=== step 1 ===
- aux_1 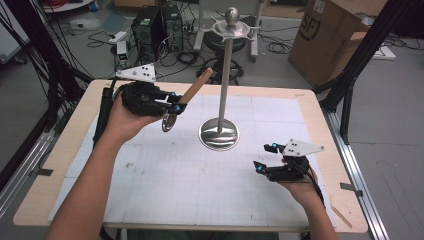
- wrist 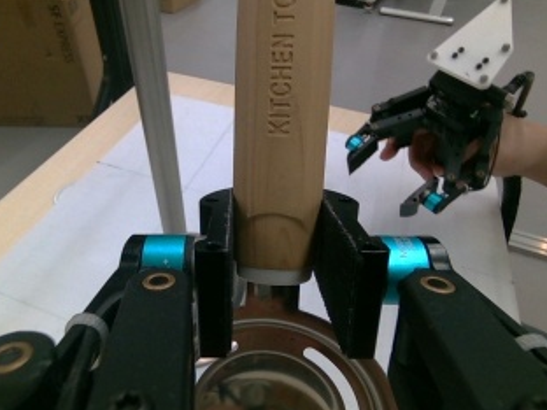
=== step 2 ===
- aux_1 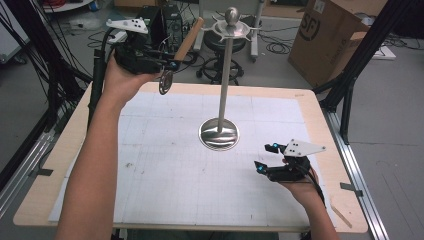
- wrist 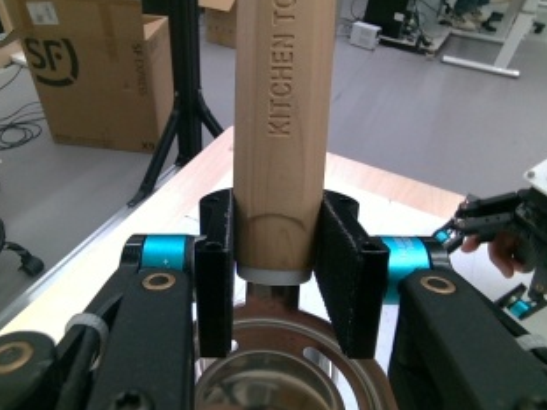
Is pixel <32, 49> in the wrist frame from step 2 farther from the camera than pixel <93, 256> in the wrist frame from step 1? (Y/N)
Y
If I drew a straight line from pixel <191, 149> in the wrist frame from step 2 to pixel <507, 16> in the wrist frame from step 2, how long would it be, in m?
2.844 meters
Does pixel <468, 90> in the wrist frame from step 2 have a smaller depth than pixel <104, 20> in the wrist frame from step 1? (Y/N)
N
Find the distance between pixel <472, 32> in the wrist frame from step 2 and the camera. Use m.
3.179 meters
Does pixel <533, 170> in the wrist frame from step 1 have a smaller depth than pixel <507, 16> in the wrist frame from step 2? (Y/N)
Y
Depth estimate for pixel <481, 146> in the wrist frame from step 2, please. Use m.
1.983 meters
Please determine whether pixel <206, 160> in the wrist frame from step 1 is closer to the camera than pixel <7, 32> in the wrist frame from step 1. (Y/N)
Y
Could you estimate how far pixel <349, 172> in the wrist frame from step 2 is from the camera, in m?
0.676 meters
